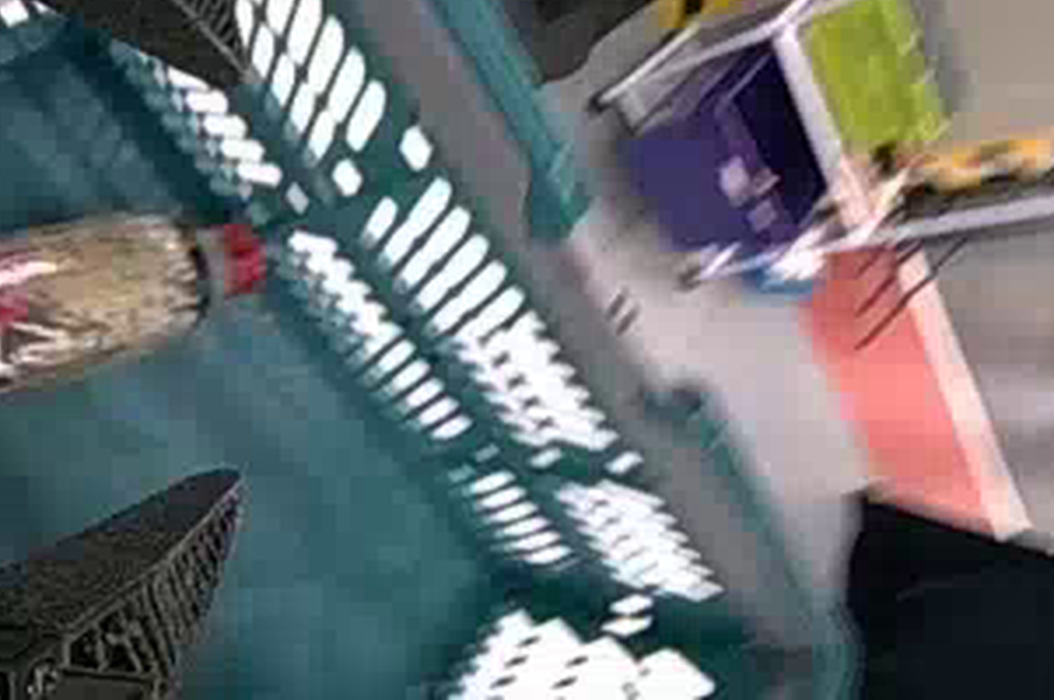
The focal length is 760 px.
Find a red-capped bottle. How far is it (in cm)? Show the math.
Position in the image: (85, 299)
Edges: (73, 220), (105, 360)
Size in the image = √((105 - 73)² + (360 - 220)²) = 144 px
Physical size ≈ 6.2 cm
Distance from the camera = focal length · physical size / size in the image = 760 · 6.2 / 144 = 32.7 cm
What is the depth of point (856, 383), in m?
2.965
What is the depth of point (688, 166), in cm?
175.5
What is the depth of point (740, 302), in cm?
245.2
